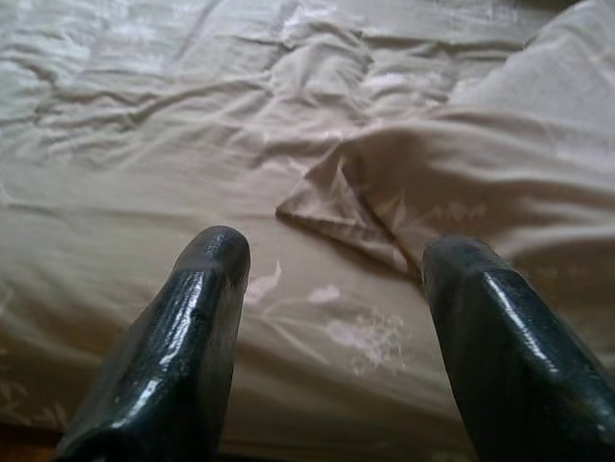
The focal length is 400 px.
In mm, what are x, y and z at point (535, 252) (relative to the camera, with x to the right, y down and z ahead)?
(176, 17, 304)

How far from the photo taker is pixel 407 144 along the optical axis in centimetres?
36.6

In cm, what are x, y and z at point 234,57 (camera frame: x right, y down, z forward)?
(-11.3, -26.6, 60.1)

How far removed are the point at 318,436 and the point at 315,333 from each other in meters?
0.103

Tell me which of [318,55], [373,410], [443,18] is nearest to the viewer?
[373,410]

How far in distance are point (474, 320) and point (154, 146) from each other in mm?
464

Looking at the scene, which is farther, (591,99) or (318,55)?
(318,55)

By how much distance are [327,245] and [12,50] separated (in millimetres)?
556

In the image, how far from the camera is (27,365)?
35.3 cm

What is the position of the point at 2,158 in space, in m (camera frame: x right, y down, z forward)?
(-0.344, -0.082, 0.439)

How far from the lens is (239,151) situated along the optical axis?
0.472 metres

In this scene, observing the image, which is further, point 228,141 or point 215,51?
point 215,51

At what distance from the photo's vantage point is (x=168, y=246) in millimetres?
382

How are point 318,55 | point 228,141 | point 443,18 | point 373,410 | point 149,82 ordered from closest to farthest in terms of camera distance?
point 373,410
point 228,141
point 149,82
point 318,55
point 443,18

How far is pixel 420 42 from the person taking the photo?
0.671 m

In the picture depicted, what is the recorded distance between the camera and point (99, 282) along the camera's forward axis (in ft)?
1.165

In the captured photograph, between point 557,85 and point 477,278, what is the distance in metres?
0.464

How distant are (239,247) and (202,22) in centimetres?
69.0

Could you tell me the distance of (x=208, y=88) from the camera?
547mm

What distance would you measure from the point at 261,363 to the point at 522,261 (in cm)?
22.7

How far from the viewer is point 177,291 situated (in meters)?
0.069

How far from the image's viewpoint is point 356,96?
1.855 feet

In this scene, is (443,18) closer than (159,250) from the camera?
No
